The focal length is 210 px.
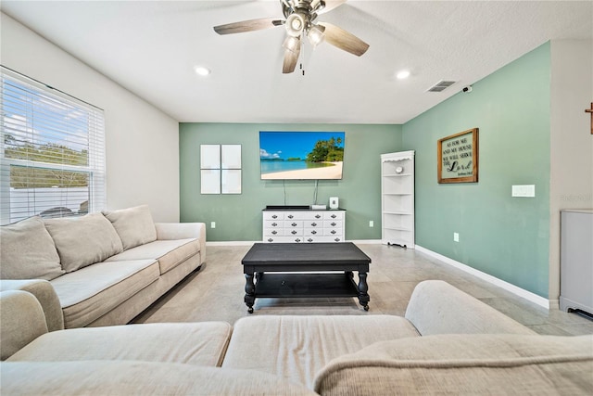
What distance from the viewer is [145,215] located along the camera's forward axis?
2.75 metres

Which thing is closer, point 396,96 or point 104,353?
point 104,353

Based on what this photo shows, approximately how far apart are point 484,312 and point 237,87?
314 centimetres

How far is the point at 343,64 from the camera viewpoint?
2332mm

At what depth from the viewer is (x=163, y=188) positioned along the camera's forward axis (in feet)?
12.3

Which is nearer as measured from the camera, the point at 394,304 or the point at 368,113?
the point at 394,304

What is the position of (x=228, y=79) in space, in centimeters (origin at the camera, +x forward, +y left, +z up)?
(262, 83, 145)

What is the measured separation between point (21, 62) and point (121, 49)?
74cm

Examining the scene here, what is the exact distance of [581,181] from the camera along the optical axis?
1966 mm

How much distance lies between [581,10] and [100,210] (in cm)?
489

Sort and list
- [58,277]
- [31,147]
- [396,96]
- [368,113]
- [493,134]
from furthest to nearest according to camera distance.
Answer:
[368,113]
[396,96]
[493,134]
[31,147]
[58,277]

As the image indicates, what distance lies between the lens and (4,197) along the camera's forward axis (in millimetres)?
1712

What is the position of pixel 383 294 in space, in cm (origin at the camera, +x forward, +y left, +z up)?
(224, -90, -101)

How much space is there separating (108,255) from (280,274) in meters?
1.69

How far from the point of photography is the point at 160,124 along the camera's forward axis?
3645 millimetres

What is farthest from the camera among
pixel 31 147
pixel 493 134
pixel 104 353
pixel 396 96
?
pixel 396 96

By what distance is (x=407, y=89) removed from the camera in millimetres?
2926

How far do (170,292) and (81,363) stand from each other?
7.40 ft

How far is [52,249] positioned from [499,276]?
4239 millimetres

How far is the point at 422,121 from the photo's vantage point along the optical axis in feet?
12.4

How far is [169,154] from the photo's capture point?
388cm

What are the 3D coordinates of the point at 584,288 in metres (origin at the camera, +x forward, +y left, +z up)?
(1.80, -2.41, -0.76)

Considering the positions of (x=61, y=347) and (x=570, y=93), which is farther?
(x=570, y=93)
